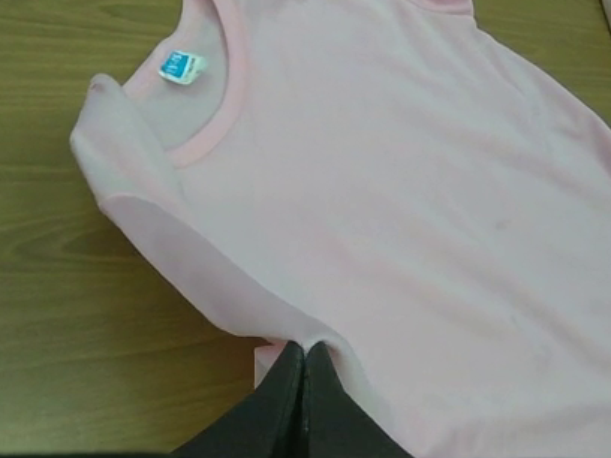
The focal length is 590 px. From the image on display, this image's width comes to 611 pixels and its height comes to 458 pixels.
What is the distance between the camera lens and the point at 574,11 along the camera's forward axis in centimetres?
61.2

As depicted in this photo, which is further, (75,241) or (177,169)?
(177,169)

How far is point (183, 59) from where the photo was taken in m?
0.400

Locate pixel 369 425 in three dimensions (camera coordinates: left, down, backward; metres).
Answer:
(-0.010, 0.030, -0.088)

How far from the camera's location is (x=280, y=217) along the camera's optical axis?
0.388m

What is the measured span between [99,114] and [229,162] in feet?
0.307

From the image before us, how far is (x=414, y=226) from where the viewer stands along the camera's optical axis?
1.387 feet

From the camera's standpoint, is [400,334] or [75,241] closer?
[75,241]

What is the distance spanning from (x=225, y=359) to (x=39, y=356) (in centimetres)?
9.7

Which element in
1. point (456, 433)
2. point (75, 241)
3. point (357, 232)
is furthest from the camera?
point (357, 232)

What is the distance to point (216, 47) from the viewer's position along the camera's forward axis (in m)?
0.428

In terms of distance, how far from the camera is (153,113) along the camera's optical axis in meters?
0.385

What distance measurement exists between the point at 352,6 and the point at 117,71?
20.4 cm

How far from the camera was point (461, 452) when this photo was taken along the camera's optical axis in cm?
35.8

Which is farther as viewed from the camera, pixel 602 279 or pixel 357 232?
pixel 602 279

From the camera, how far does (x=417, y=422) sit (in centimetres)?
35.7

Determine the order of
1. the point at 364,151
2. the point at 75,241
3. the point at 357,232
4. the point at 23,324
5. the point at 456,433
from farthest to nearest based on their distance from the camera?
the point at 364,151 → the point at 357,232 → the point at 456,433 → the point at 75,241 → the point at 23,324

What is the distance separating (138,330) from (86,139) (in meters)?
0.105

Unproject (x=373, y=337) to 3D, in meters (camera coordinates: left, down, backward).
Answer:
(-0.044, 0.070, -0.373)

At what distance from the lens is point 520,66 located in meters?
0.537

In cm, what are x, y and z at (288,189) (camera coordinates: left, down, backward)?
(1.1, -2.6, -39.9)

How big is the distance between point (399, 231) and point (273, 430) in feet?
1.113

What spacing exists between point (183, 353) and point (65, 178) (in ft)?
0.406
